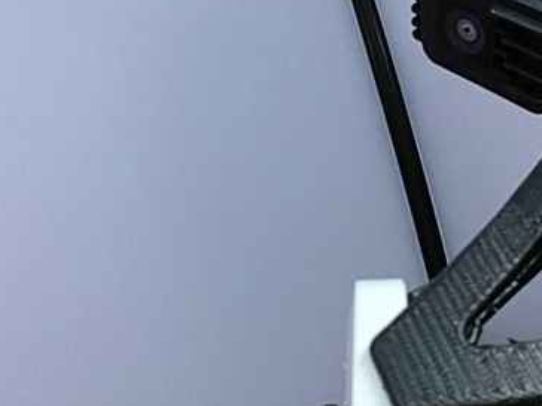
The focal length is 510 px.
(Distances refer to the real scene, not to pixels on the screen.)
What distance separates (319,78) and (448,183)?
0.959 ft

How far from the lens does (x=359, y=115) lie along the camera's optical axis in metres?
0.865

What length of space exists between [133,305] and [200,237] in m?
0.134

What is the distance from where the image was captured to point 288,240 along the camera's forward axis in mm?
774

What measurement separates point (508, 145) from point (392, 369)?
749mm

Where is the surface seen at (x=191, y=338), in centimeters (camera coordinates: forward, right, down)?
(68.2, -11.1, 18.5)

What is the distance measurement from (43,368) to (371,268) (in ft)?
1.763

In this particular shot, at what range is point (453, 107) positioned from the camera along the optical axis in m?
0.802

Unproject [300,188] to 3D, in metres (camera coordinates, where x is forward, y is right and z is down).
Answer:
(0.794, 0.045, -0.023)

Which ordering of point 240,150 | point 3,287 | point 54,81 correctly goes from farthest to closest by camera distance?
point 240,150, point 54,81, point 3,287

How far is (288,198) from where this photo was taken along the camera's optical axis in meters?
0.780

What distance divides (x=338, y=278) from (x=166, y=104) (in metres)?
0.380

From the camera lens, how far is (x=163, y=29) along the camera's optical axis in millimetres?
694

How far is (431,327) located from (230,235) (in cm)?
65.3

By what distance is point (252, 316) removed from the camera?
73.1 centimetres

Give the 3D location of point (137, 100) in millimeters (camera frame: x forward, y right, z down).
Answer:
(672, -183, -136)

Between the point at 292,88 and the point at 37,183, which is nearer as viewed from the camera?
the point at 37,183

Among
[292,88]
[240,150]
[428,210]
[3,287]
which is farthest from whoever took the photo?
[428,210]

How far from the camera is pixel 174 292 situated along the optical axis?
67.8 centimetres

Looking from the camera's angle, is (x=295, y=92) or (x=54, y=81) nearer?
(x=54, y=81)

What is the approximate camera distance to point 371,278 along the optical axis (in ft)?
2.887

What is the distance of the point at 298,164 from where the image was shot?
795 millimetres

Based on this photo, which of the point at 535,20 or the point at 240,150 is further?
the point at 240,150
